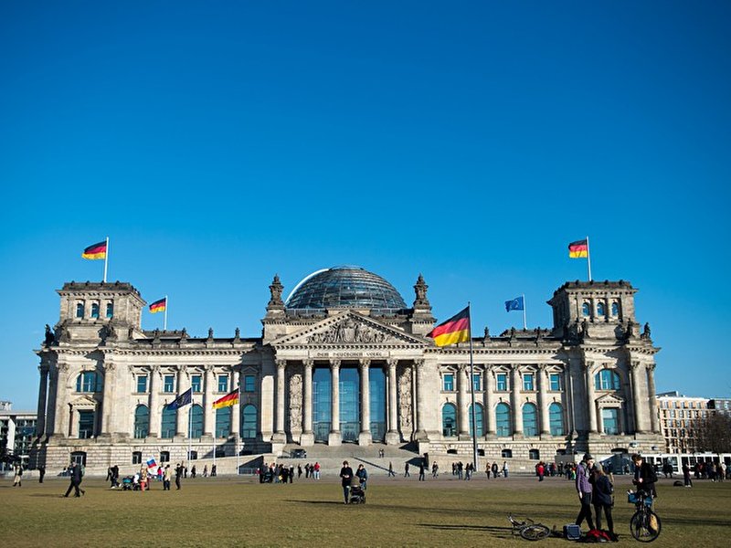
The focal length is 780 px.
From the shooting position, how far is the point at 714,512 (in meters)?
30.5

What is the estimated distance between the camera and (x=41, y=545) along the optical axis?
2066 cm

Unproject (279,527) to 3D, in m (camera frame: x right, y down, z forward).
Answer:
(-2.77, 8.15, 25.05)

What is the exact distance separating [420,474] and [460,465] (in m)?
3.81

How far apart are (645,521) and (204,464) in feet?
209

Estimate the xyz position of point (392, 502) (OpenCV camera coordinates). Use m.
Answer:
(1.23, 10.46, 35.62)

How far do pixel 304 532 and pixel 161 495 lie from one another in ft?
70.6

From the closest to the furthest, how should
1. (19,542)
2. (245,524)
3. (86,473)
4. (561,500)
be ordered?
(19,542) → (245,524) → (561,500) → (86,473)

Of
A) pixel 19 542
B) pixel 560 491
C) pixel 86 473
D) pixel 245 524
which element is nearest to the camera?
pixel 19 542

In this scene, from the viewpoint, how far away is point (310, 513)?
99.7 ft

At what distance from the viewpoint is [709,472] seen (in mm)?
62719

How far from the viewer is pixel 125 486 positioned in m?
49.4

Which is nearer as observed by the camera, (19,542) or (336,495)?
(19,542)

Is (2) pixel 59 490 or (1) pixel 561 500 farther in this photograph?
(2) pixel 59 490

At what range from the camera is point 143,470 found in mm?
49312

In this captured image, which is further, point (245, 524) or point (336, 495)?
point (336, 495)

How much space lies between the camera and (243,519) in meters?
27.9

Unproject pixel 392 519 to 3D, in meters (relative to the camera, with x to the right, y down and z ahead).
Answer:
(0.95, 8.68, 27.59)

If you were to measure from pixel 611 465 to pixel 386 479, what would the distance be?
2791 centimetres

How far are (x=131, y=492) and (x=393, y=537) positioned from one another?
28.5 metres

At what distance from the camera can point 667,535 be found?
74.9ft

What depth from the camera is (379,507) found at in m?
32.9

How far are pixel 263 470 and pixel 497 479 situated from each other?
63.5 feet
